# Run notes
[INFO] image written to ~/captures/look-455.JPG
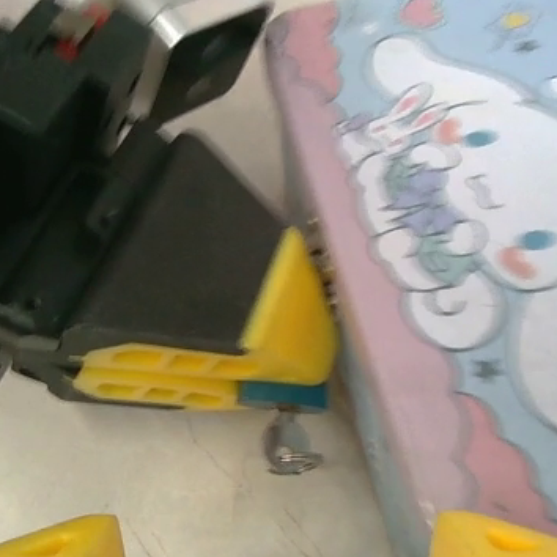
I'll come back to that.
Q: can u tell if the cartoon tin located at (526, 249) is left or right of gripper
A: right
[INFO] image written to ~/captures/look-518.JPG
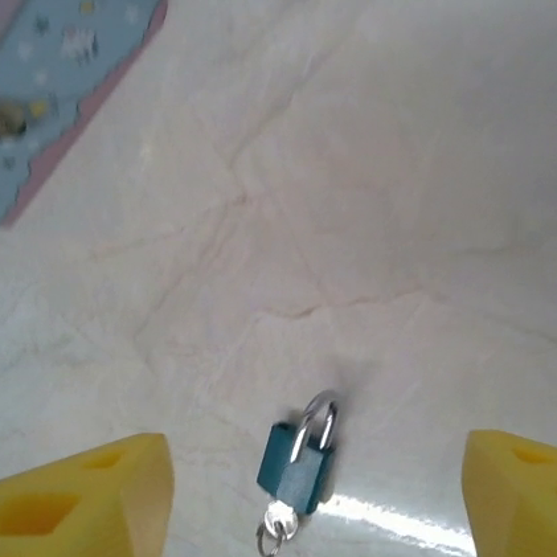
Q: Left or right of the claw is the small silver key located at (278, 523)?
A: left
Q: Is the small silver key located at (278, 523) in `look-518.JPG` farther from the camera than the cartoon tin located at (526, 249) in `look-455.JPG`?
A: yes
